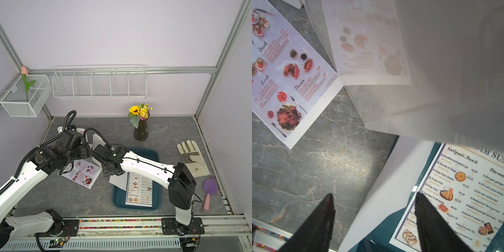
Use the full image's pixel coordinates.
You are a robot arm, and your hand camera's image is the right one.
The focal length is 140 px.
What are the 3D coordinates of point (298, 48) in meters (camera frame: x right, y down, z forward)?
(-0.121, -0.111, 0.210)

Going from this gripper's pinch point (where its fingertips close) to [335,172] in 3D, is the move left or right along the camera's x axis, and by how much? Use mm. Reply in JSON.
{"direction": "left", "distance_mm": 69}

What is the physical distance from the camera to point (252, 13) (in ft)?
0.676

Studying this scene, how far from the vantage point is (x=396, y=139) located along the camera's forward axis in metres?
0.221

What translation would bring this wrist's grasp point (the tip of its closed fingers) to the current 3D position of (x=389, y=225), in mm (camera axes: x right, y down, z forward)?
(21, 104, 141)

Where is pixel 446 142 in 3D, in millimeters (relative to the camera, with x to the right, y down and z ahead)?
(99, 22, 208)

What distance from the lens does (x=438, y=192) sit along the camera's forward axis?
22.1 centimetres

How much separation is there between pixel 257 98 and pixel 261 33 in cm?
9.4

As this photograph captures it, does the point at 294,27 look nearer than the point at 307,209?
Yes

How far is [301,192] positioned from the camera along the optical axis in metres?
0.239

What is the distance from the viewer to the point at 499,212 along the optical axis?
0.222m

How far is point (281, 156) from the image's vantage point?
23.2cm

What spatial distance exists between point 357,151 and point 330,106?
0.079m

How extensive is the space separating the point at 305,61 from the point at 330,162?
0.501 feet

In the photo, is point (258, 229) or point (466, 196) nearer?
point (466, 196)

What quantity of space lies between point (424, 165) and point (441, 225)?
0.504 feet

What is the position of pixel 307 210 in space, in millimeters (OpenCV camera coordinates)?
(-122, 135, 242)

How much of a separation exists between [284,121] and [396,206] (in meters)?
0.225

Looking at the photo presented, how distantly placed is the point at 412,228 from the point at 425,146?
0.425ft

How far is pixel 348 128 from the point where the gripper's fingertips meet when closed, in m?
0.141

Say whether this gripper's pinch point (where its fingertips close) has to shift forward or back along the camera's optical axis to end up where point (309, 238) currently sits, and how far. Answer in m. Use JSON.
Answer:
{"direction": "back", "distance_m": 0.031}

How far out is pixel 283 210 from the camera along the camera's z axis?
244mm

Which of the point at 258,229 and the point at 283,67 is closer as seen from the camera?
the point at 283,67

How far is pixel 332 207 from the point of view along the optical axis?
0.093 meters

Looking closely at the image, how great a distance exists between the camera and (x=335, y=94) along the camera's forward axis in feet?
0.709
